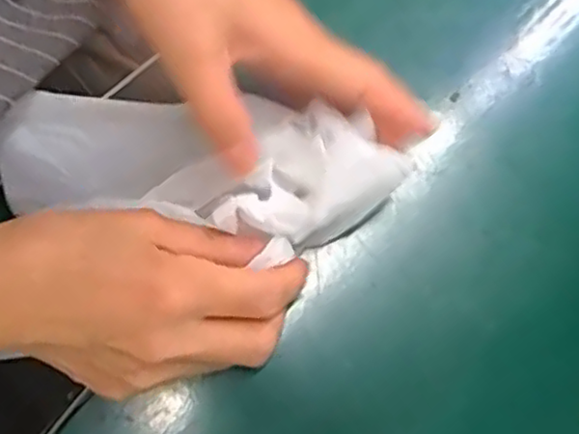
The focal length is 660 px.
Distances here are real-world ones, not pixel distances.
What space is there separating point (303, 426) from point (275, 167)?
45.0 centimetres

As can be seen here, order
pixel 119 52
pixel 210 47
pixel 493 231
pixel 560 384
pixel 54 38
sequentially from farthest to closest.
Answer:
pixel 493 231 → pixel 560 384 → pixel 119 52 → pixel 54 38 → pixel 210 47

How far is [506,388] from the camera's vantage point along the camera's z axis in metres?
0.669

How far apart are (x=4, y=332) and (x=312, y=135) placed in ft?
0.474

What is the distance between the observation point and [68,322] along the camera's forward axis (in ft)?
0.852

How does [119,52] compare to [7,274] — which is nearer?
[7,274]

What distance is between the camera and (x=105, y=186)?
30.4cm

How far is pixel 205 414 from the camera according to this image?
2.286 feet

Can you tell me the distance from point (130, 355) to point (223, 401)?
0.461 m

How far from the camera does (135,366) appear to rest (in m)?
0.267

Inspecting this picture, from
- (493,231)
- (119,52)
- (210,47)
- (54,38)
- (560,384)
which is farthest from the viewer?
(493,231)

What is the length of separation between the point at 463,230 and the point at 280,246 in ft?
1.672

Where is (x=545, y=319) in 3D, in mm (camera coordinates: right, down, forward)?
(267, 107, 676)

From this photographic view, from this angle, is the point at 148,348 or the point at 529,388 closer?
the point at 148,348

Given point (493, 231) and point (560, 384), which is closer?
point (560, 384)

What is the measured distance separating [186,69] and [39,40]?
70mm

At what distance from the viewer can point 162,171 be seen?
0.302m

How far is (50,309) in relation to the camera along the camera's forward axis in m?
0.258

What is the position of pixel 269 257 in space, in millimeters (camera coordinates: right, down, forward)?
(-8, 18, 297)

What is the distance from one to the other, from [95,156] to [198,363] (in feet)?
0.333

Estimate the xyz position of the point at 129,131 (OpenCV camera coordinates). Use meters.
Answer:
(-0.069, -0.038, 0.297)

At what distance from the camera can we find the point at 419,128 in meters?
0.296

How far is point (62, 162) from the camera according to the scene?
0.299 meters
